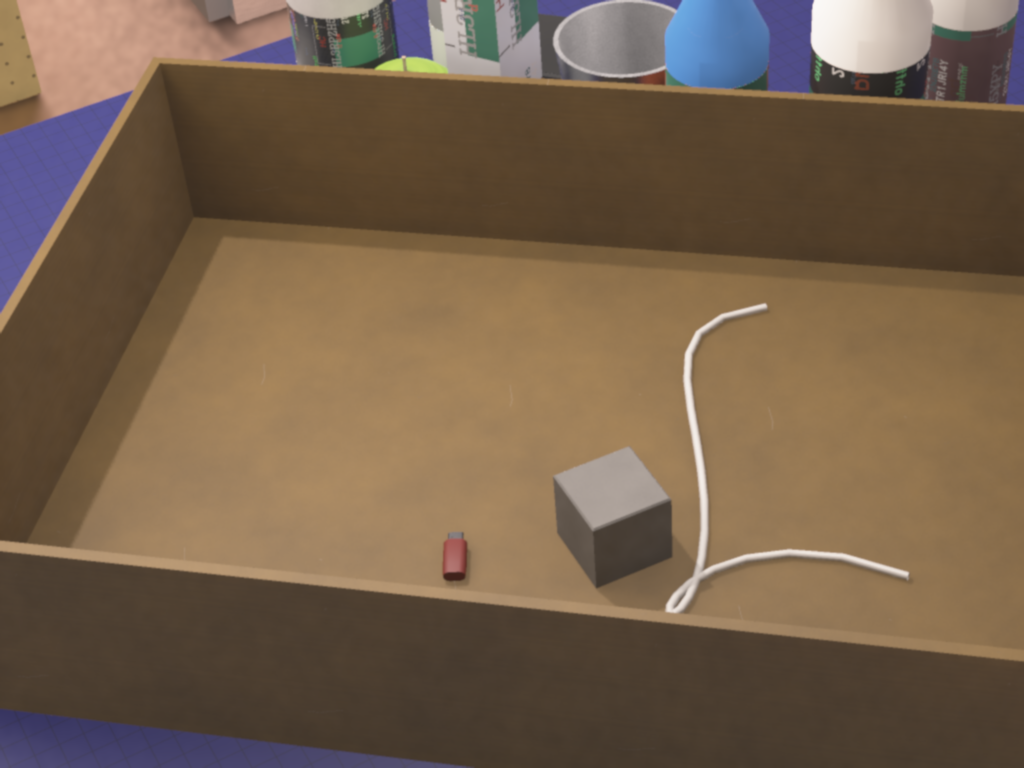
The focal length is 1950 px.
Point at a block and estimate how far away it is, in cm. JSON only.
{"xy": [613, 516], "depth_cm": 97.1}
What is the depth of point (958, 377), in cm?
109.4
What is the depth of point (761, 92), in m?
1.109
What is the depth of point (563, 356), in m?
1.129
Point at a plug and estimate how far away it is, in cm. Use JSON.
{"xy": [455, 557], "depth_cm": 100.8}
